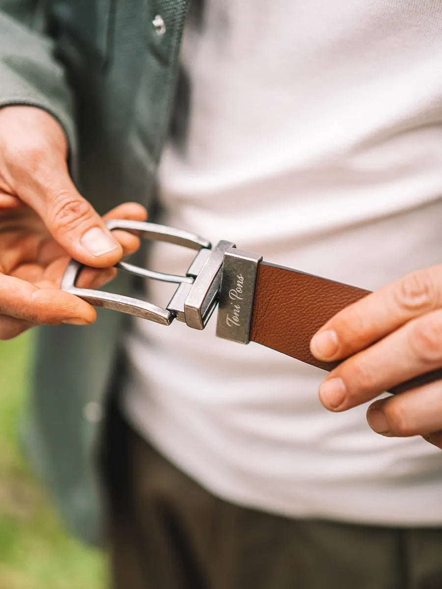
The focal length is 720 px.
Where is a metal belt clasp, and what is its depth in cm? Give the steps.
Location: (187, 289)
Opposite edges: (61, 281), (220, 277)
Size in the image = sqrt((220 - 61)^2 + (281 - 277)^2) = 159 px
Real size ≈ 6.4 cm
Distance from the camera = focal length * real size / size in the image = 720 * 6.4 / 159 = 29.0 cm
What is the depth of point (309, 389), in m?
0.342
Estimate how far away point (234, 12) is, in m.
0.311
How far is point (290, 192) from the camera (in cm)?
32.5
